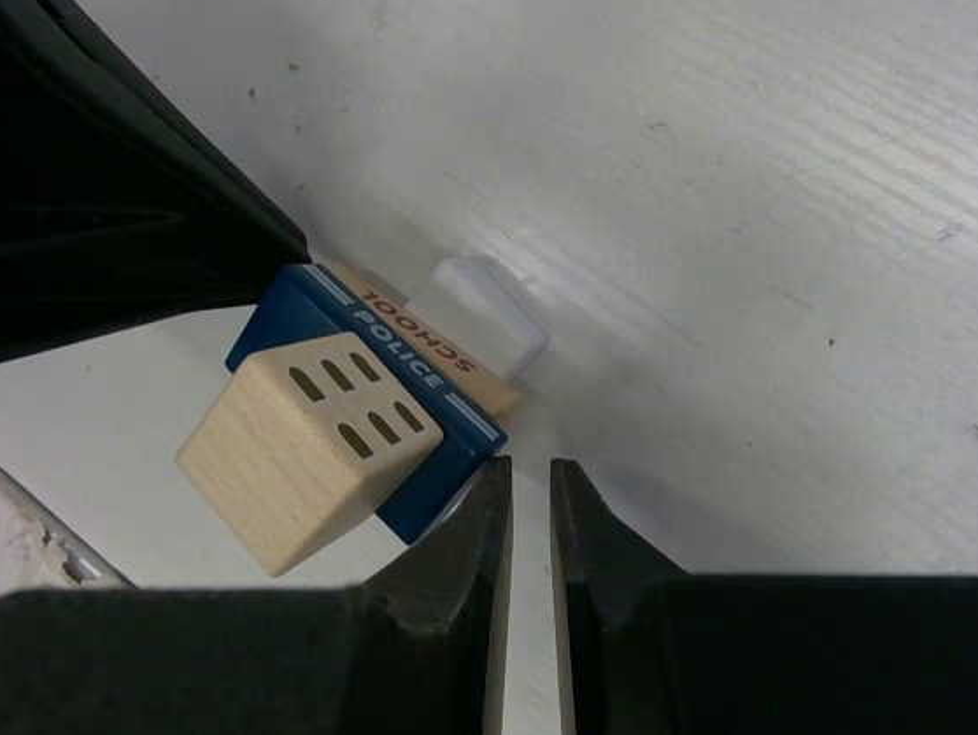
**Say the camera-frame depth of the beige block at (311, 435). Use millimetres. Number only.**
110

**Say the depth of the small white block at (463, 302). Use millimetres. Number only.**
163

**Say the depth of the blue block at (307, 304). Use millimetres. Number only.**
138

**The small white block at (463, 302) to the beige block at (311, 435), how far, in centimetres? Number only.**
6.2

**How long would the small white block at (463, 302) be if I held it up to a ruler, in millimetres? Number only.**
30

